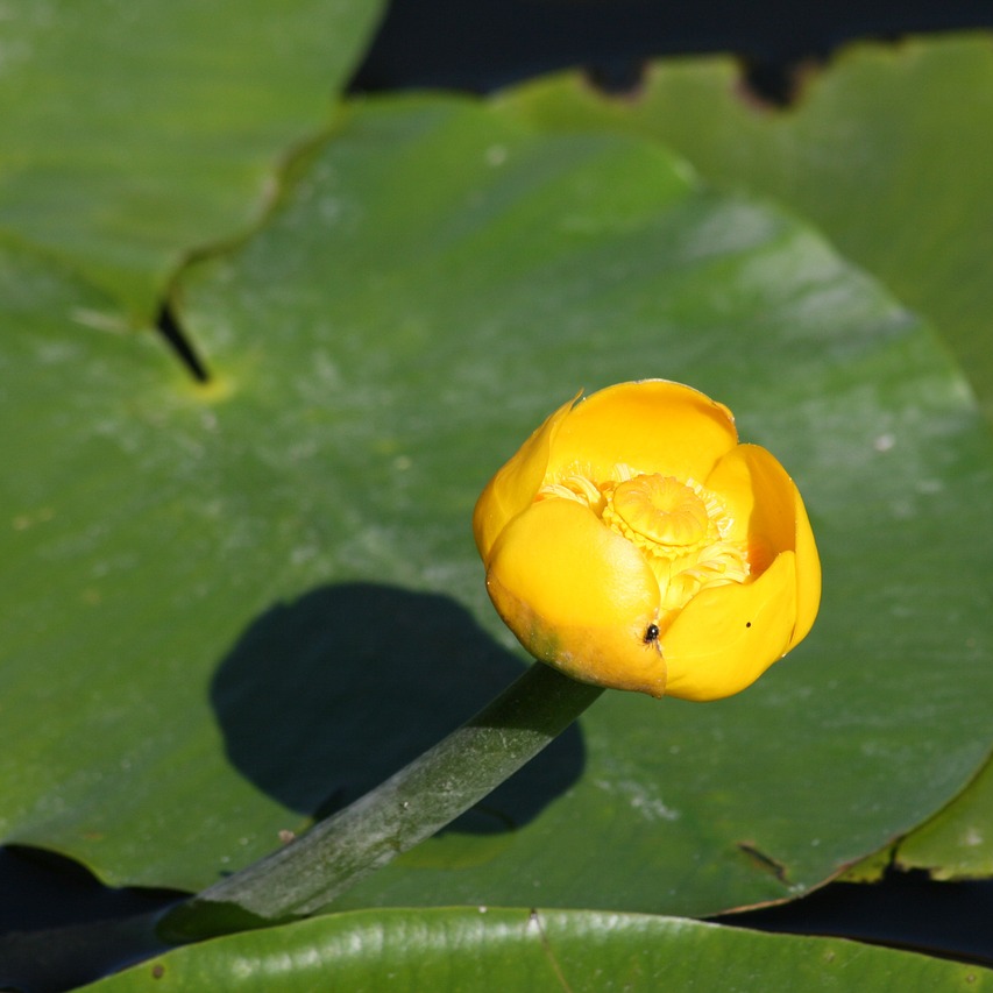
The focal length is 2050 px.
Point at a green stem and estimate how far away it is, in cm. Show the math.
Location: (390, 811)
Edges: (169, 940), (595, 686)
Size in pixels = √((595 − 169)² + (940 − 686)²) = 496 px
Real size ≈ 6.4 cm
Depth = focal length × real size ÷ size in pixels = 2050 × 6.4 ÷ 496 = 26.5 cm
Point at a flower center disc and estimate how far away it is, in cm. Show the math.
Location: (661, 510)
Edges: (615, 491), (707, 530)
Size in pixels = √((707 − 615)² + (530 − 491)²) = 100 px
Real size ≈ 1.2 cm
Depth = focal length × real size ÷ size in pixels = 2050 × 1.2 ÷ 100 = 24.6 cm
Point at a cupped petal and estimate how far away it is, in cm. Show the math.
Location: (771, 524)
Edges: (737, 447), (814, 622)
Size in pixels = √((814 − 737)² + (622 − 447)²) = 191 px
Real size ≈ 2.4 cm
Depth = focal length × real size ÷ size in pixels = 2050 × 2.4 ÷ 191 = 25.8 cm
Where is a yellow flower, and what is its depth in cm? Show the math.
Location: (651, 545)
Edges: (498, 473), (811, 622)
Size in pixels = √((811 − 498)² + (622 − 473)²) = 347 px
Real size ≈ 4.1 cm
Depth = focal length × real size ÷ size in pixels = 2050 × 4.1 ÷ 347 = 24.2 cm
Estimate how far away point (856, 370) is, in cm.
35.6
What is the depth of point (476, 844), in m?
0.30
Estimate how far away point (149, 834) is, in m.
0.30
